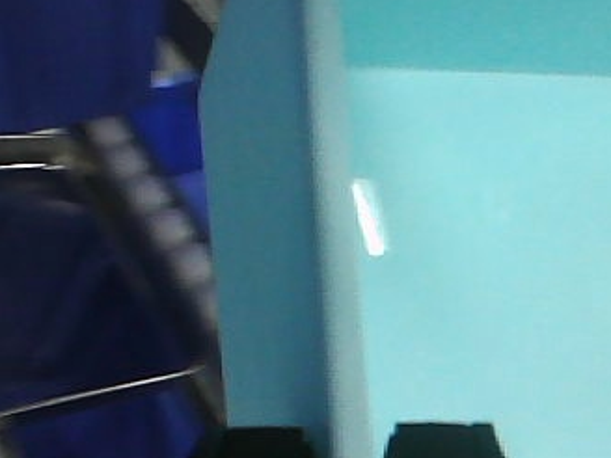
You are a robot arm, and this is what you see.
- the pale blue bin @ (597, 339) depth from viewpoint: 0.23 meters
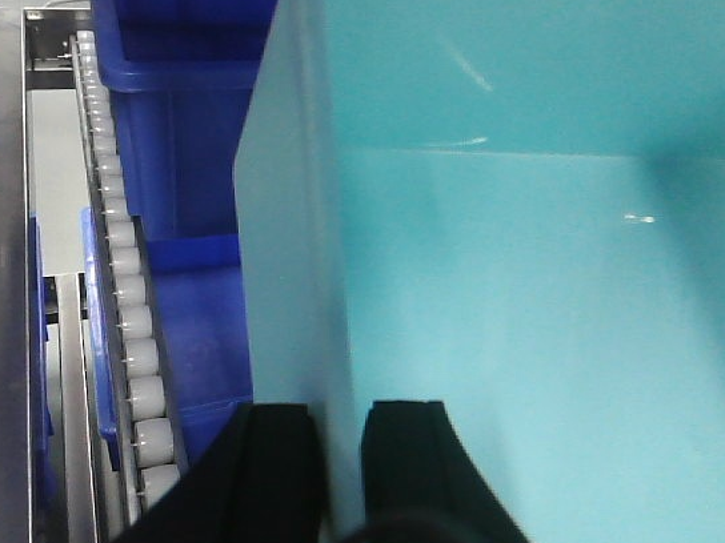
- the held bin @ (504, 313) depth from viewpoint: 0.23 meters
